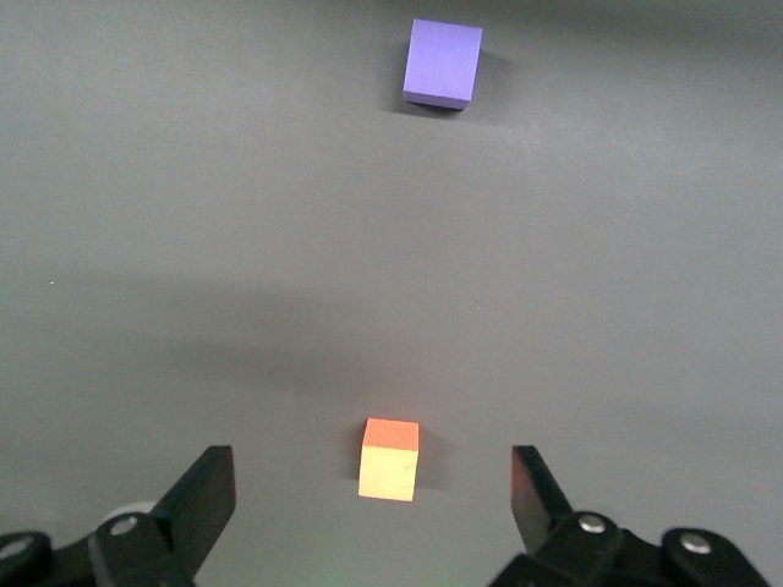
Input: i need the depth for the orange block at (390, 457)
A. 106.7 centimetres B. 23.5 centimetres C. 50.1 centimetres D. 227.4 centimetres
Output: C. 50.1 centimetres
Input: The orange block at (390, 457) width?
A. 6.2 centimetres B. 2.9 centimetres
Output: A. 6.2 centimetres
